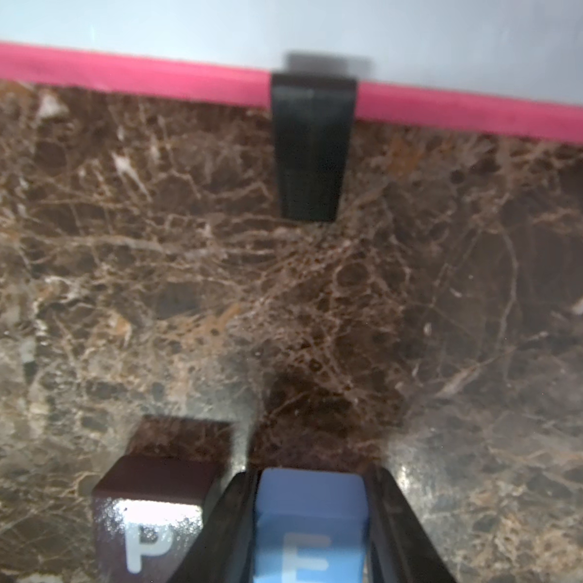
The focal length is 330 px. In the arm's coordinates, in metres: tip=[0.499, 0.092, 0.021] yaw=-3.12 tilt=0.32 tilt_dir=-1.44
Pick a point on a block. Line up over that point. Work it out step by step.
Block: pixel (312, 509)
Where the gripper would land: (308, 488)
Error right in the picture ≈ 0.001 m
Error up in the picture ≈ 0.004 m
Picture right, in the arm's axes = (cos(yaw), sin(yaw)) = (cos(-3.12), sin(-3.12)) = (-1.000, -0.022)
Picture up, in the arm's axes = (-sin(yaw), cos(yaw)) = (0.022, -1.000)
Move = error right * picture right + error up * picture up = 0.001 * (-1.000, -0.022) + 0.004 * (0.022, -1.000) = (-0.001, -0.004) m
New position = tip + move = (0.499, 0.092) + (-0.001, -0.004) = (0.498, 0.088) m
Length of the move = sqrt((-0.001)^2 + (-0.004)^2) = 0.004 m
Lined up before the move (within 0.02 m)? 0.004 < 0.02, so yes
